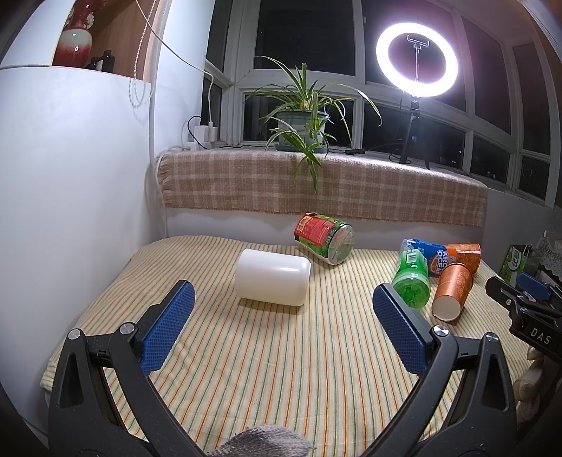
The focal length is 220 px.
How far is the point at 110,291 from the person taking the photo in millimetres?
259

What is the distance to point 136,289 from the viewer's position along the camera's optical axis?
0.917 ft

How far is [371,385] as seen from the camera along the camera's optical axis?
0.167 m

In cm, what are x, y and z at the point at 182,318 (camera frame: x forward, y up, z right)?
(8.8, -4.6, -4.7)

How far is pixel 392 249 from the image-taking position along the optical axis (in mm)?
500

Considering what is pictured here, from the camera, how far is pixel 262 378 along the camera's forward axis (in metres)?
0.181

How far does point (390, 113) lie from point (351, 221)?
980 mm

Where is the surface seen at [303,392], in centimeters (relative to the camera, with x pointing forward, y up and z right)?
(16.6, -17.1, 2.3)

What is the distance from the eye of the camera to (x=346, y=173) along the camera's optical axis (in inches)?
17.55

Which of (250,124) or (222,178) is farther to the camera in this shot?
(250,124)

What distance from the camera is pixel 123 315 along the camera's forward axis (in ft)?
0.735

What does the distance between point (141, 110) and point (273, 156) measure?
34.5cm

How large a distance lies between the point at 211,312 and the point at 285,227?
281 mm

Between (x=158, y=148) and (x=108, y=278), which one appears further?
(x=158, y=148)

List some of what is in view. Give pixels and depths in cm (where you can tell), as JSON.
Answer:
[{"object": "striped tablecloth", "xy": [281, 351], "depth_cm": 21.8}, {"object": "plant", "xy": [301, 119]}, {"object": "red-and-green jar", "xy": [324, 239], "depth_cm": 37.2}, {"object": "checked cloth", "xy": [333, 190], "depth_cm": 46.3}, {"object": "white cup", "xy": [272, 277], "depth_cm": 27.1}]

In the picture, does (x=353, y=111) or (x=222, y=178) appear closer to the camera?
(x=222, y=178)

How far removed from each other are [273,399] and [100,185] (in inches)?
17.34

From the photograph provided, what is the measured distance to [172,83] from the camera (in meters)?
0.468
